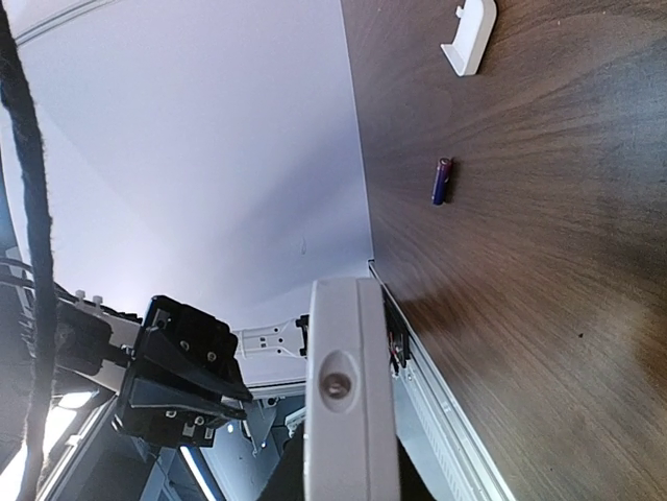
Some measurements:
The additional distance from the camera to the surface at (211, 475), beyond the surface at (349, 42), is 3034 millimetres.
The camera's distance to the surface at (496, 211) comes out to 200 millimetres.
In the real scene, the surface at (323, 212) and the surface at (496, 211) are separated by 548 millimetres, point to point.
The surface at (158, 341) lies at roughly 189 millimetres from the camera.
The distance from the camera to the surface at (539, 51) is 124 millimetres.
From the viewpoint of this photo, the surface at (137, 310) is 763 millimetres away.
